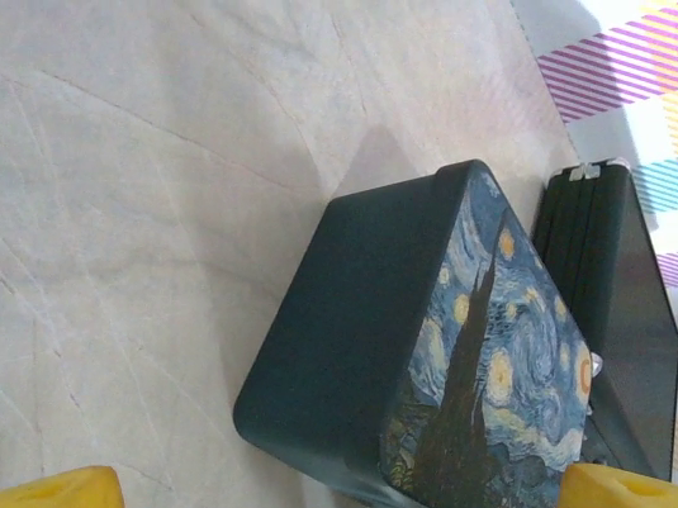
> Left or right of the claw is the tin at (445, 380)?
Right.
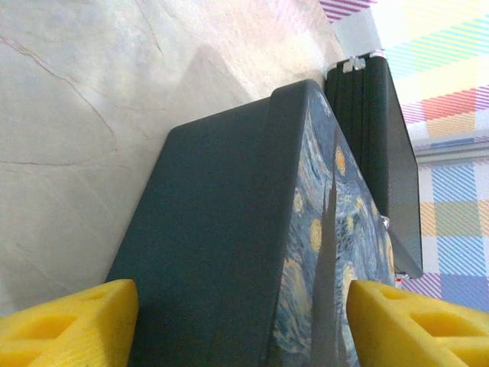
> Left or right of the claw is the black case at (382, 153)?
Right.
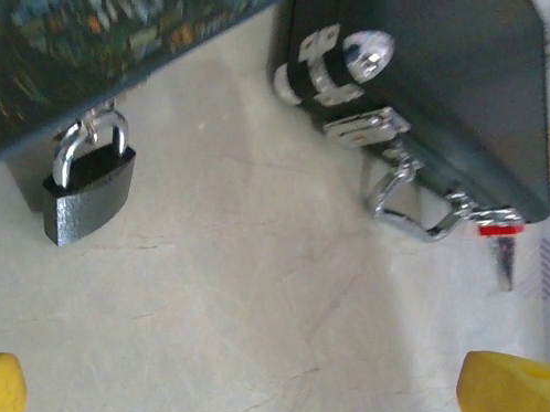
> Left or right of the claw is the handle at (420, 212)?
Right.
